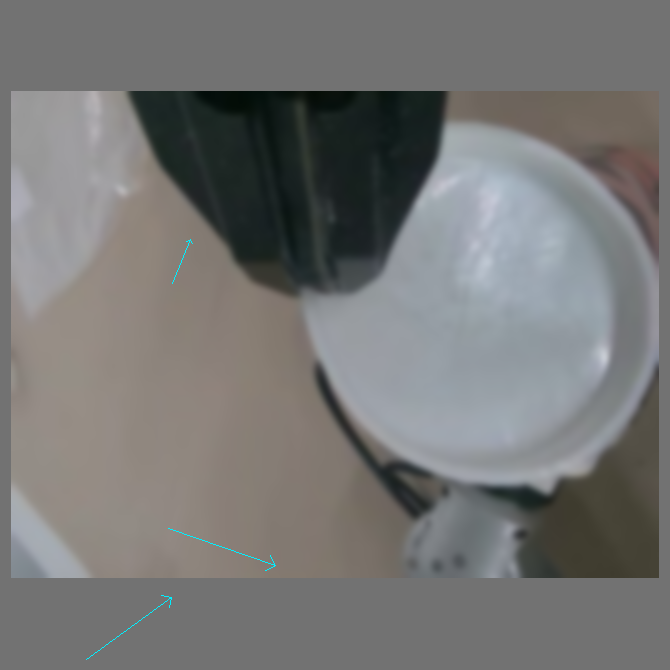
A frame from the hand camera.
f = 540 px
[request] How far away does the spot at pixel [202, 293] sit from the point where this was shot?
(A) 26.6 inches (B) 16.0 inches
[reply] B
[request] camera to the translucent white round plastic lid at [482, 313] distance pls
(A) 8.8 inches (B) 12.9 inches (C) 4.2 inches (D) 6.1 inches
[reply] C
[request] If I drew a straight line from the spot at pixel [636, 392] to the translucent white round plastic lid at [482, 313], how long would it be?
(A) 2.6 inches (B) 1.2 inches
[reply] B
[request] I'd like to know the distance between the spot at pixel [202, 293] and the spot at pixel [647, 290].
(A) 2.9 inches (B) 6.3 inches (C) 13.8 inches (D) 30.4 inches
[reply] C
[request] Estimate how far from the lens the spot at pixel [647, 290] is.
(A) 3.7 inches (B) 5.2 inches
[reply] A
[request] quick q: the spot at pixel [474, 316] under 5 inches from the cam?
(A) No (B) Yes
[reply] B
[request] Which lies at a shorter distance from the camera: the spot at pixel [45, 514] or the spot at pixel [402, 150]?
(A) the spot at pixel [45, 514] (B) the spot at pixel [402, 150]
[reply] B
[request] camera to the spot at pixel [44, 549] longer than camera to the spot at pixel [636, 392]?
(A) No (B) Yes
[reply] B
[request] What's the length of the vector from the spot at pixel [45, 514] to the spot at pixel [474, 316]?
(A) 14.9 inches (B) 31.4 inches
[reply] B
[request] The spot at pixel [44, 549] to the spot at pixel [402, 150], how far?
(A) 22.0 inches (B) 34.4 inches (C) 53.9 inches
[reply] B
